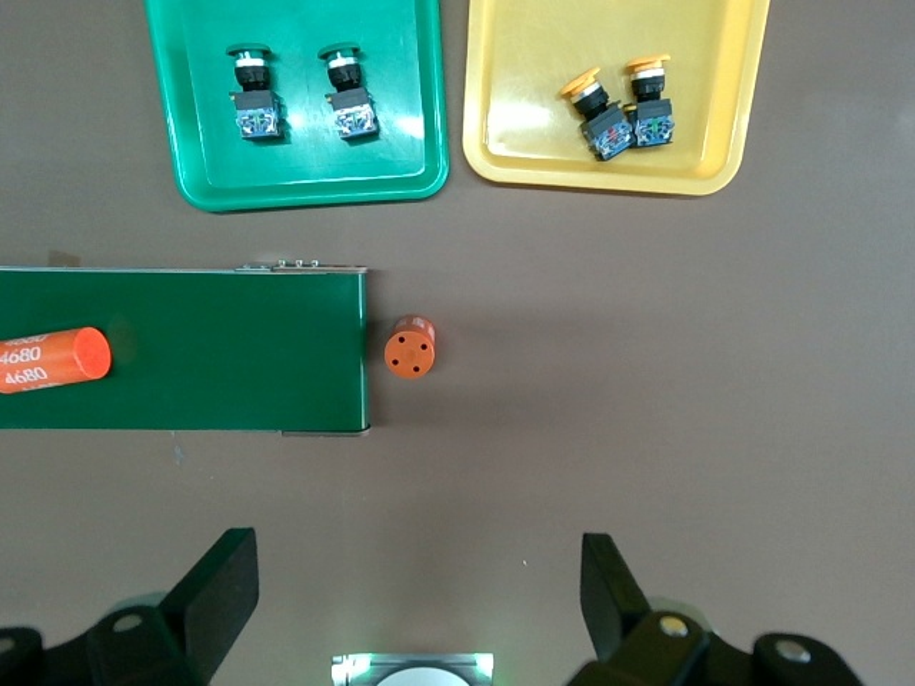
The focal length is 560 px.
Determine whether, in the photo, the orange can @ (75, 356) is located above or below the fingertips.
above
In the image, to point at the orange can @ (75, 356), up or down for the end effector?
up
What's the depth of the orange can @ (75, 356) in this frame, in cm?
around 46.8 cm
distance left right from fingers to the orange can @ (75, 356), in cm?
left 31.6 cm
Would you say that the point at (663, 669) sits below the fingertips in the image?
yes
